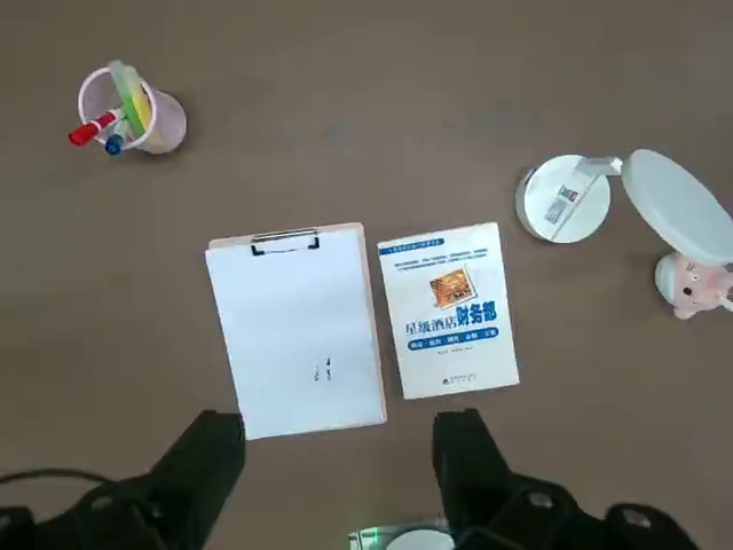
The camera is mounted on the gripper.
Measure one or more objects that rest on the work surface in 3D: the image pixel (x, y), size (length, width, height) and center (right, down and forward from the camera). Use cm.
white book: [447, 291], [24.3, 17.0, 1.5], [12.1, 5.7, 64.4] cm

